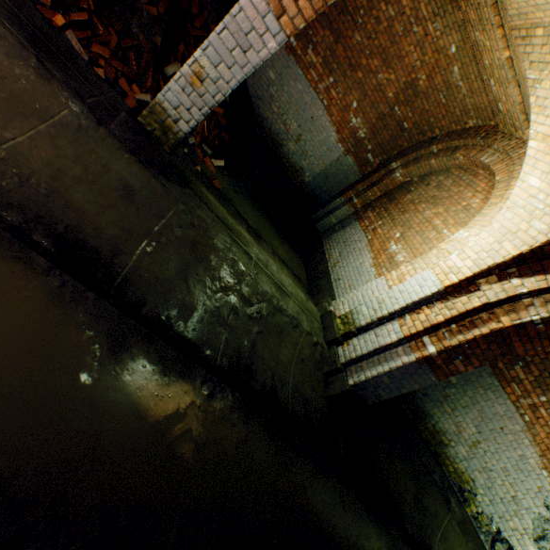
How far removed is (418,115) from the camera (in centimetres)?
702

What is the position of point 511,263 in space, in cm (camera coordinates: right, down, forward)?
(297, -15, 389)

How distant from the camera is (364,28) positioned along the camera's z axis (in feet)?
20.2

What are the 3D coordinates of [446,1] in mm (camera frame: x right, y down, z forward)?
(2853, -4554, 5054)

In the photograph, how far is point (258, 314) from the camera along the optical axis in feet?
12.8

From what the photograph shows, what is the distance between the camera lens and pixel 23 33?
255 centimetres

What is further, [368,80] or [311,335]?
[368,80]

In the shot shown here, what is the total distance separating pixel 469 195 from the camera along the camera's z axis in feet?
19.5

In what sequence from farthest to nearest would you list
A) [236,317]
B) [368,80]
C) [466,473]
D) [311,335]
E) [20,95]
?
1. [368,80]
2. [466,473]
3. [311,335]
4. [236,317]
5. [20,95]

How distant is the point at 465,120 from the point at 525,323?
4.94 metres

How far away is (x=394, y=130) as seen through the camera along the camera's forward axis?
748 cm

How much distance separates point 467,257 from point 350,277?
2.50 meters

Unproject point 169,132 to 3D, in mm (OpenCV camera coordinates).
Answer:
(-1087, -1472, 3057)

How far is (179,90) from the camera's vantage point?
2.83m

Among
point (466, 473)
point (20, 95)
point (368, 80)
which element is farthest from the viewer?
point (368, 80)

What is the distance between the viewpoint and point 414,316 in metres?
4.39

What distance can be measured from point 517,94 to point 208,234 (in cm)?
537

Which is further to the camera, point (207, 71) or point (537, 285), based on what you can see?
point (537, 285)

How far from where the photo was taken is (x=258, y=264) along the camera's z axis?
14.0 feet

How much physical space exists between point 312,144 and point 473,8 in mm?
3902

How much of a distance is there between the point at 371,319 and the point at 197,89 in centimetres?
380

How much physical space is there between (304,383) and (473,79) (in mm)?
6315

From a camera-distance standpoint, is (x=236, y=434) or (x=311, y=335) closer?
(x=236, y=434)
